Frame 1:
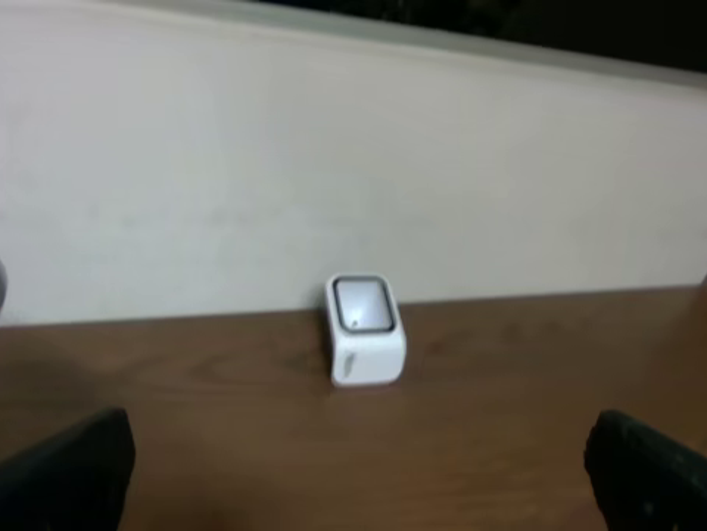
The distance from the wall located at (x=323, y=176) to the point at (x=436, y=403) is 30 cm.
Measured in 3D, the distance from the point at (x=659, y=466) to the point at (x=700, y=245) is 101 cm.
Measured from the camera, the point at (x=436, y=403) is 57 cm away.
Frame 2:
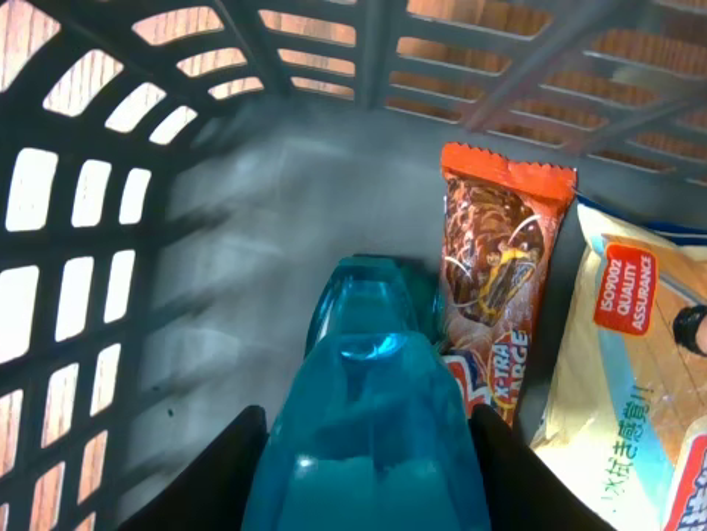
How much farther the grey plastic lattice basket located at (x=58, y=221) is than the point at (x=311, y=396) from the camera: 5 cm.
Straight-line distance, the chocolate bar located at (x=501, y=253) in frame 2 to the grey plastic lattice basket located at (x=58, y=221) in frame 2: 14 cm.
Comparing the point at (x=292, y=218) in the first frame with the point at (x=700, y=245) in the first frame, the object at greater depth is the point at (x=700, y=245) in the first frame.
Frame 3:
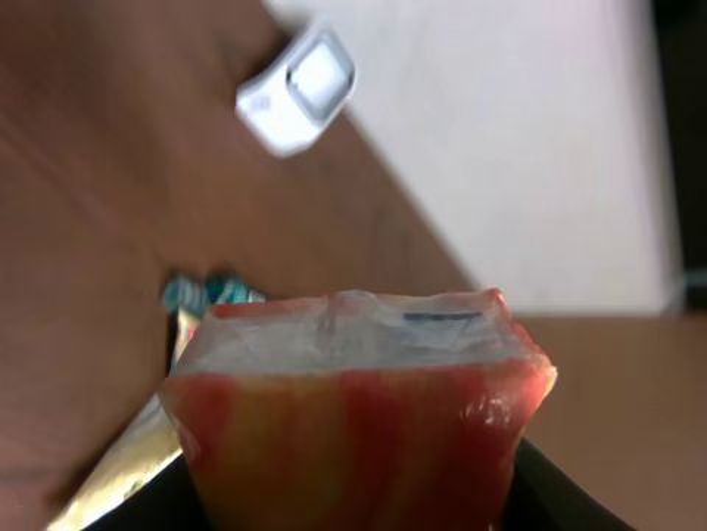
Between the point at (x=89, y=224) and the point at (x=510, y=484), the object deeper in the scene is the point at (x=89, y=224).
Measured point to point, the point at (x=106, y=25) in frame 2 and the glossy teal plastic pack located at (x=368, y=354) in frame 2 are 9 cm apart.
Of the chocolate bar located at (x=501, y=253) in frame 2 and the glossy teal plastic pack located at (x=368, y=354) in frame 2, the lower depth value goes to the glossy teal plastic pack.
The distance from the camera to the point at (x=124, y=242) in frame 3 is 42 cm.
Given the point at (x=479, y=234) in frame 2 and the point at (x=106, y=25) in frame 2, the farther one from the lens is the point at (x=479, y=234) in frame 2.
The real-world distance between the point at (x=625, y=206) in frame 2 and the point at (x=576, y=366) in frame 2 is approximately 6 cm.
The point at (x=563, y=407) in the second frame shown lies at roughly 17 cm from the camera.
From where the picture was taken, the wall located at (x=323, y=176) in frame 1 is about 57 cm away.
